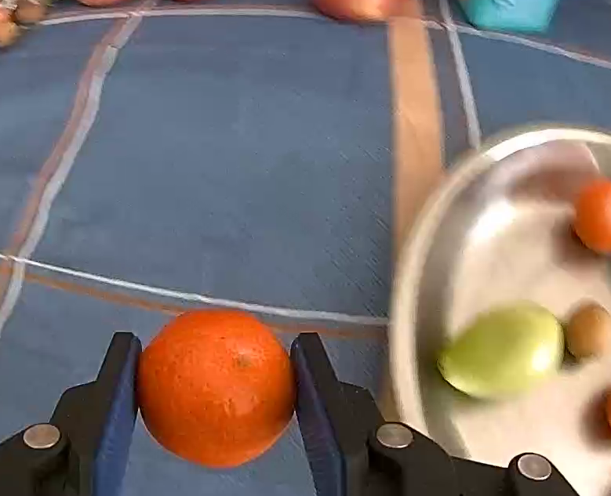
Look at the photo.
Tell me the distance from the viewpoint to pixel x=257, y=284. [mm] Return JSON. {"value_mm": 222}
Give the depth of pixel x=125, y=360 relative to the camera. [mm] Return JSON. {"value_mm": 96}
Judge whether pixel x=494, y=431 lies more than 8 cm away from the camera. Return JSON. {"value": true}
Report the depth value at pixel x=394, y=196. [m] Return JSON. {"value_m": 0.241}
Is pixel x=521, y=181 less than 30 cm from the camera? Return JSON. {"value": true}
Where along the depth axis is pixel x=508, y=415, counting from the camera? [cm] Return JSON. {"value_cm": 19.1}
